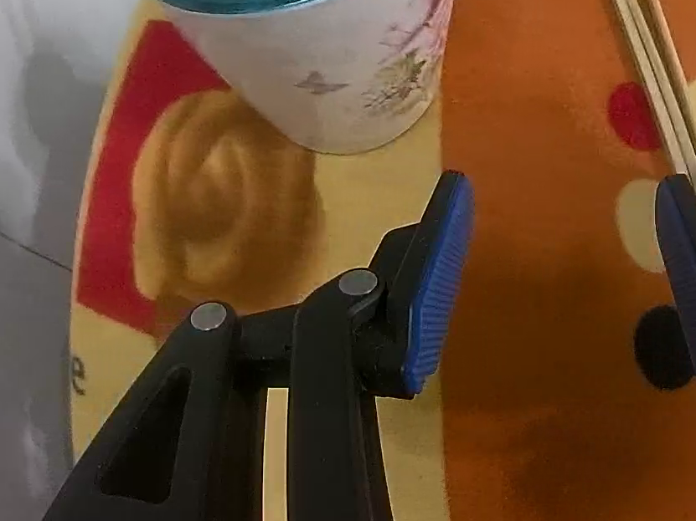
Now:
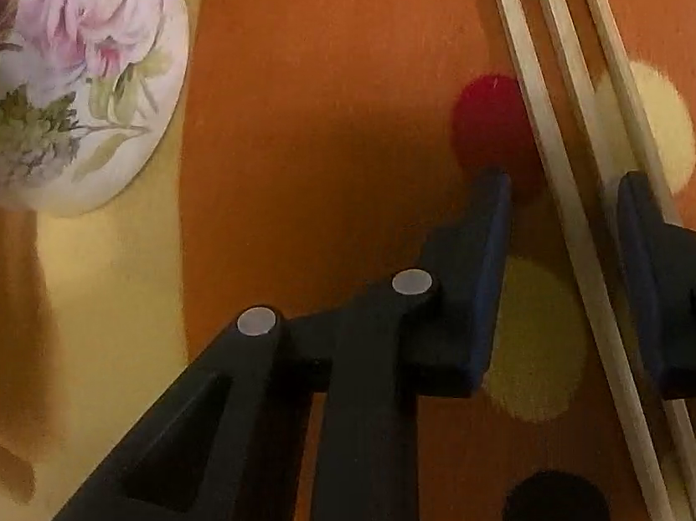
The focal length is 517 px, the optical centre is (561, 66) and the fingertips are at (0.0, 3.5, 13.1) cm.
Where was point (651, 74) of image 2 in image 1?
out of view
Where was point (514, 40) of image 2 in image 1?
[641, 67]
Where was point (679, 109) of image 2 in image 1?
out of view
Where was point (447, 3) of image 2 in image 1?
[597, 45]
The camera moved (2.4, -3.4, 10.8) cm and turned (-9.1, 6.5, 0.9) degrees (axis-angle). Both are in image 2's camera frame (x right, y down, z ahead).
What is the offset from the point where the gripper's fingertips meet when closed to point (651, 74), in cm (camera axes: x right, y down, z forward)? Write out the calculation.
In image 1: out of view, so can't triangulate
Depth ≈ 15.4 cm
Right of the camera = (x − centre x) × depth ÷ focal length = (651 − 561) × 15.4 ÷ 517 = 2.7 cm
Down from the camera = (y − centre y) × depth ÷ focal length = (74 − 66) × 15.4 ÷ 517 = 0.2 cm
From the fingertips = (right, down, depth) − fingertips = (2.7, 0.2, 15.4) − (0.0, 3.5, 13.1) = (2.7, -3.3, 2.3) cm
If I closed now, would that point be between the fingertips? no
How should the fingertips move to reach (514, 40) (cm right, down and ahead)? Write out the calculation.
In image 1: (641, 67)
Lens distortion: small
Corrected for the turn = (641, 67) rotated by (9.1, -6.5, -0.9) degrees = (582, -16)
Disparity in x = 582 − 514 = 68 px
Pixels from centre = 582 − 561 = 21 px
Depth = (focal length × move right − pixels from centre × move ahead) ÷ disparity = (517 × 2.4 − 21 × 10.8) ÷ 68 = (1240.8 − 226.8) ÷ 68 = 1014 ÷ 68 = 14.9 cm
Right of the camera = (x − centre x) × depth ÷ focal length = (514 − 561) × 14.9 ÷ 517 = -1.4 cm
Down from the camera = (y − centre y) × depth ÷ focal length = (40 − 66) × 14.9 ÷ 517 = -0.7 cm
From the fingertips = (right, down, depth) − fingertips = (-1.4, -0.7, 14.9) − (0.0, 3.5, 13.1) = (-1.4, -4.2, 1.8) cm
If I closed now, would that point be between the fingertips? no
